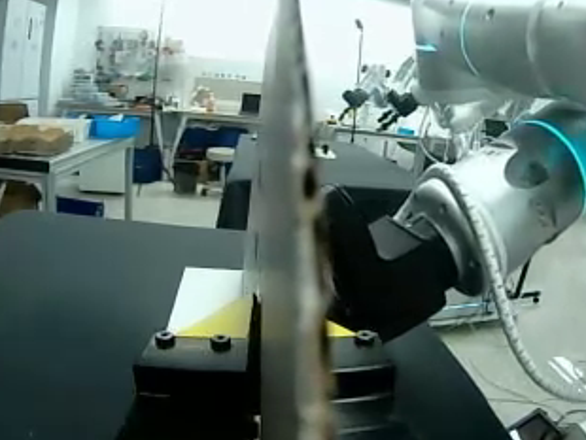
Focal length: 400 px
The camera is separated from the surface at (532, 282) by 92.8 in.
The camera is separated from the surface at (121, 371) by 13.1 in.
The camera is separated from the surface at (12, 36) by 105.3 in.
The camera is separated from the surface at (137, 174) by 146.2 in.
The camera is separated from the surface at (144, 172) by 148.0 in.
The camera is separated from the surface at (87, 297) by 17.3 in.
